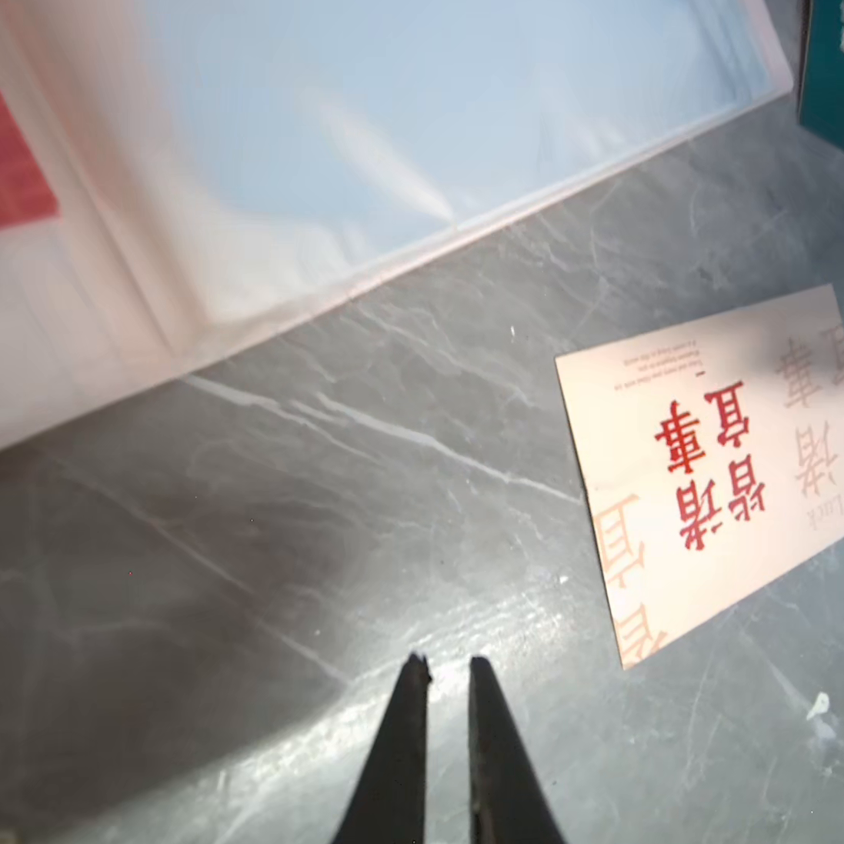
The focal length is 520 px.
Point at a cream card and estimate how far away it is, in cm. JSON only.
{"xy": [715, 409], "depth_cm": 18.1}
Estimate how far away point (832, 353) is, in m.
0.210
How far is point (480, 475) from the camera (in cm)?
14.3
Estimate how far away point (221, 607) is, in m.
0.115
